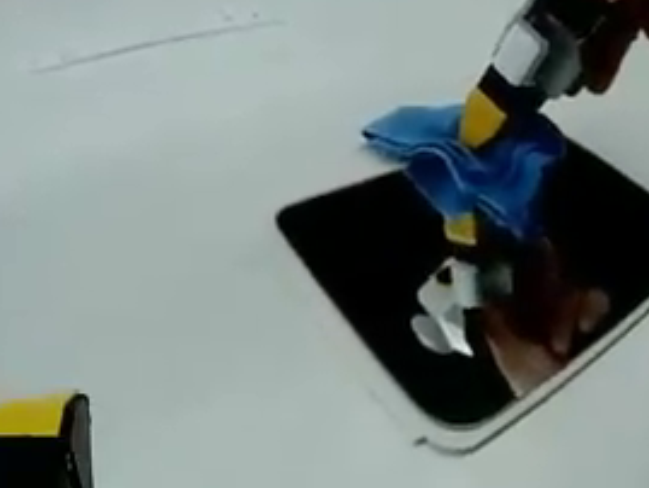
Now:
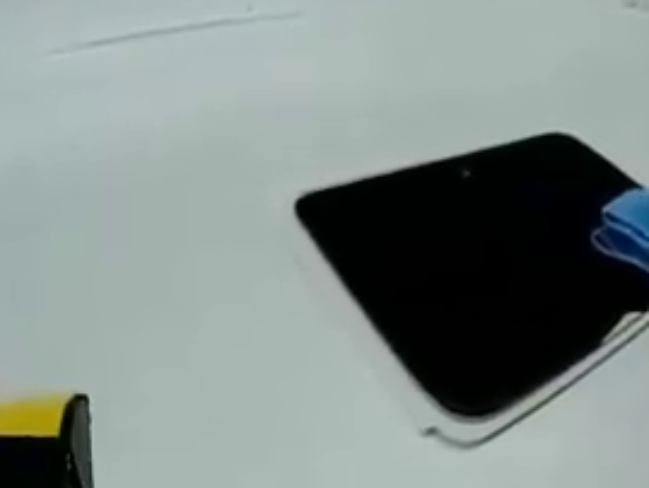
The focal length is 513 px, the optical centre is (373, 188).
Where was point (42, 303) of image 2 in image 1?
[30, 330]
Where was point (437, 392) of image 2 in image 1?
[426, 401]
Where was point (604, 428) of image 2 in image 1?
[598, 429]
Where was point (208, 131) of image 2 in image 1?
[188, 147]
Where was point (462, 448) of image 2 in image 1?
[453, 456]
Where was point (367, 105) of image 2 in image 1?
[347, 111]
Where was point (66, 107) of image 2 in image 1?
[47, 130]
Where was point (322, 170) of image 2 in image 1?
[303, 181]
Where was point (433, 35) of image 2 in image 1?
[412, 35]
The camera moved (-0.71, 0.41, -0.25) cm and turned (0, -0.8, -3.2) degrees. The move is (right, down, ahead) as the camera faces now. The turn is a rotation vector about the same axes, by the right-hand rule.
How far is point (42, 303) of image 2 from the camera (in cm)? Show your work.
Same point in image 1: (30, 330)
Lens distortion: too large to triangulate
Depth by eye ≈ 21.2 cm
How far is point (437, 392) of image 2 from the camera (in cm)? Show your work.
Same point in image 1: (426, 401)
Lens distortion: too large to triangulate
Depth by eye ≈ 19.8 cm
